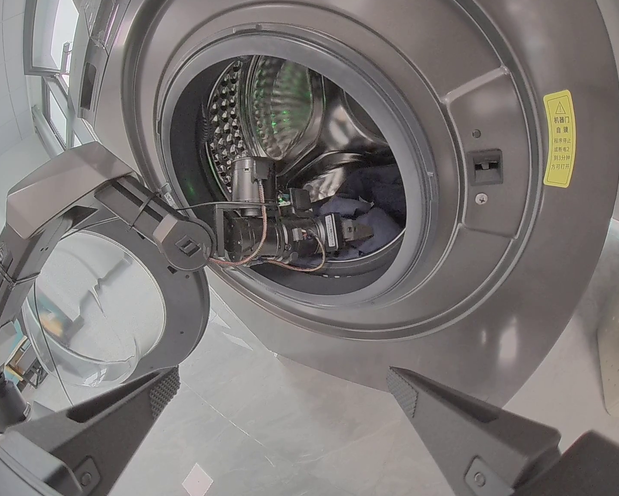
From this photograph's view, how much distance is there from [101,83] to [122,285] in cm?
31.3

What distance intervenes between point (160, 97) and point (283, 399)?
0.650 metres

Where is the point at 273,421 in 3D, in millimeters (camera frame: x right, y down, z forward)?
(-75, 429, 455)

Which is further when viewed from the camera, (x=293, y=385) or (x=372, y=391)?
(x=293, y=385)

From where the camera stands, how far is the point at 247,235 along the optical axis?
0.231m

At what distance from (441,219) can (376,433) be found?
452 mm

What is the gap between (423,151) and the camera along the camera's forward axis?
128 millimetres

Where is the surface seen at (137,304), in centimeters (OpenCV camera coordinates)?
(-29.6, 9.8, 31.1)

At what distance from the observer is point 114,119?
0.223 meters

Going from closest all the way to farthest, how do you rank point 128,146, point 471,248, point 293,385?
1. point 471,248
2. point 128,146
3. point 293,385

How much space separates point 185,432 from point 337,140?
2.878 feet

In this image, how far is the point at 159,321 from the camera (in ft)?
1.106

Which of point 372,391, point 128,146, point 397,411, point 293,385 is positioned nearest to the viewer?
point 128,146

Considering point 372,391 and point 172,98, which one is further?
point 372,391

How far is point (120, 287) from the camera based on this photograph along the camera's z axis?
0.946ft

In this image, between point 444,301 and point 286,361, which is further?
point 286,361

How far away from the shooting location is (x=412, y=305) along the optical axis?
0.226 metres

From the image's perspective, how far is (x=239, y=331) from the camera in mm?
775

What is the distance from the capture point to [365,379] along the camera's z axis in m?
0.429

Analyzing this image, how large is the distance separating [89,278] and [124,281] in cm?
6.3

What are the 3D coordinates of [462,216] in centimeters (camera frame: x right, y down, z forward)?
(11.0, -2.3, 14.4)

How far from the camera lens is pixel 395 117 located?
122 millimetres

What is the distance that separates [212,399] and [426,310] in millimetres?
668
